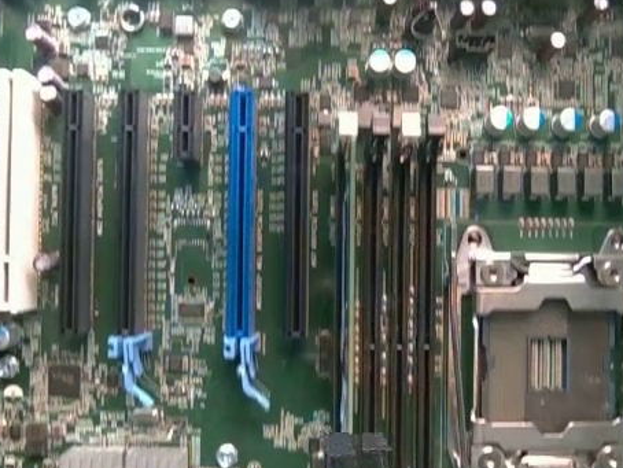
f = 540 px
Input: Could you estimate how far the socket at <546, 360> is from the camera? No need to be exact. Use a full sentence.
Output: The depth of the socket at <546, 360> is 8 inches.
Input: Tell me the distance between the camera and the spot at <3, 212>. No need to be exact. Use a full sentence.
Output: The spot at <3, 212> has a depth from the camera of 8 inches.
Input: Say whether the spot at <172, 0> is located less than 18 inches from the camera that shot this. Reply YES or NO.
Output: YES
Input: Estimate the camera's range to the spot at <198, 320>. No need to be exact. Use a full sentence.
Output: Looking through the camera, the spot at <198, 320> is about 8 inches away.
